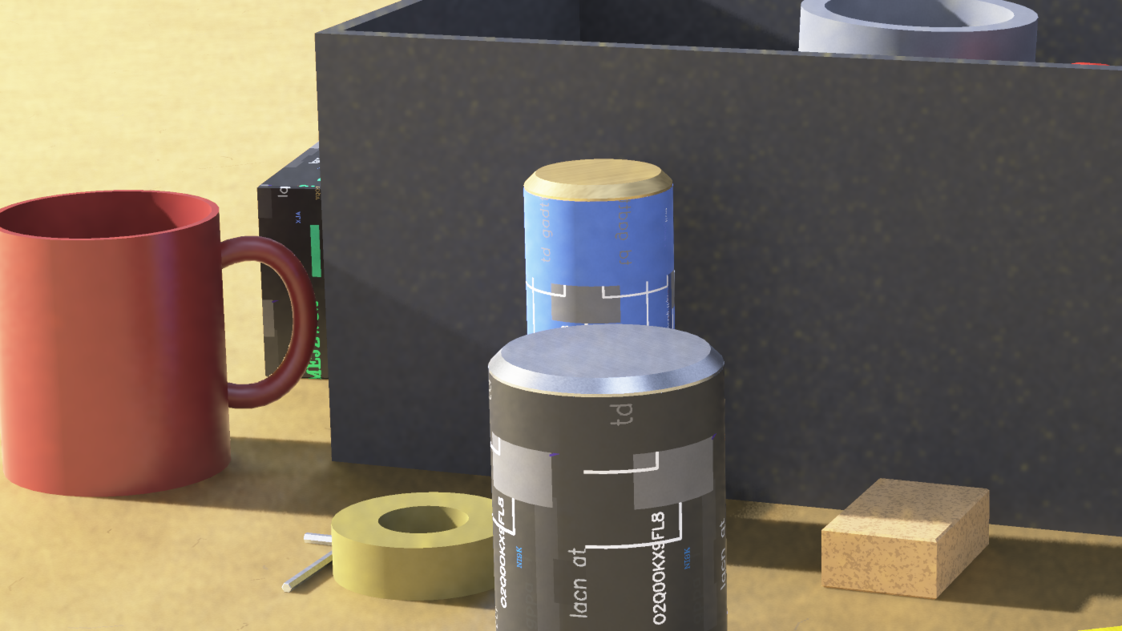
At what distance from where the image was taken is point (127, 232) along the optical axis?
4.570 feet

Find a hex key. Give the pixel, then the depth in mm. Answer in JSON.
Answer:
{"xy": [312, 567], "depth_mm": 1231}

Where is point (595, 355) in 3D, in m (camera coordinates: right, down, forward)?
(0.011, 0.012, 1.090)

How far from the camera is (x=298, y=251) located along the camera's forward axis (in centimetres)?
147.6

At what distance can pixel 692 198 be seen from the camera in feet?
4.219

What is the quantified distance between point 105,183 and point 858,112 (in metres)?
0.728

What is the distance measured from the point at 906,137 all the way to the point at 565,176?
4.86 inches

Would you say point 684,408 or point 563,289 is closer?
point 684,408

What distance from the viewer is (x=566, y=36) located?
5.072 feet

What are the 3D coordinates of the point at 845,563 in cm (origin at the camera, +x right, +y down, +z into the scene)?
(9.8, 8.5, 120.2)

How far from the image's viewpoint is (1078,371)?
4.088ft

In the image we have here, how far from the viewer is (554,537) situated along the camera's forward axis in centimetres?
107.7

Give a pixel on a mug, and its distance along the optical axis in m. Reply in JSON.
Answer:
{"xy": [127, 341], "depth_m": 1.317}

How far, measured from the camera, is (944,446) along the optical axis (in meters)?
1.272

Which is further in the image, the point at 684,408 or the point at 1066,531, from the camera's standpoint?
the point at 1066,531

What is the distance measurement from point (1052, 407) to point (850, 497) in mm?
86

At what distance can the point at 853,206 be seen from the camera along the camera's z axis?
126.3cm

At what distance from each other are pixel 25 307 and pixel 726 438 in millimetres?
270

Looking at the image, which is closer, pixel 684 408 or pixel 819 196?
pixel 684 408
